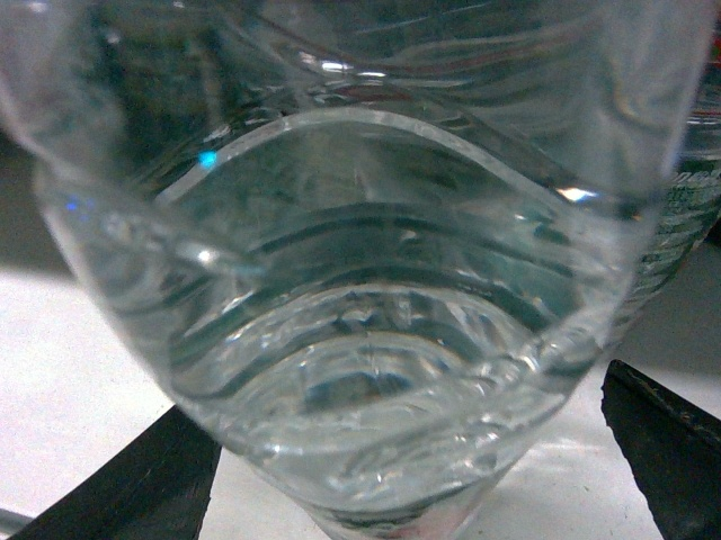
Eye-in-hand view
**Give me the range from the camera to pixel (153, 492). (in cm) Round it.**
Looks like 7 centimetres.

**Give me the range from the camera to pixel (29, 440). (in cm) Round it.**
Looks like 19 centimetres.

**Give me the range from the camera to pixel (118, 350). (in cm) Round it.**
Looks like 22 centimetres.

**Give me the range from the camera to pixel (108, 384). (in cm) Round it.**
Looks like 21 centimetres.

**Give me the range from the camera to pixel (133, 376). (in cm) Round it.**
Looks like 21 centimetres.

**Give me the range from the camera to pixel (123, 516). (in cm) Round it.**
Looks like 7 centimetres.

